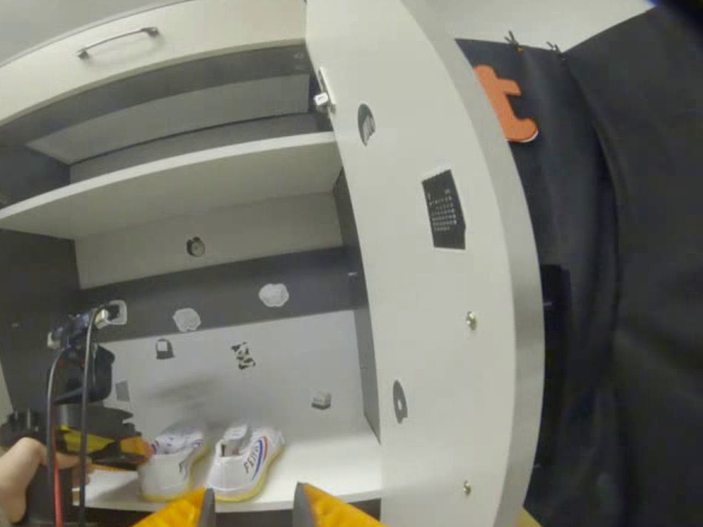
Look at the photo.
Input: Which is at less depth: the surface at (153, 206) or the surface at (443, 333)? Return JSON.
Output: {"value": "surface at (443, 333)"}
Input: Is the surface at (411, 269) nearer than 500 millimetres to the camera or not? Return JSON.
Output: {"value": true}
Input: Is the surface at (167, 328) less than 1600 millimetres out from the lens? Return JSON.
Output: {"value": true}
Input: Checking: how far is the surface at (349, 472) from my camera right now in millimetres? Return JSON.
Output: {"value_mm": 442}
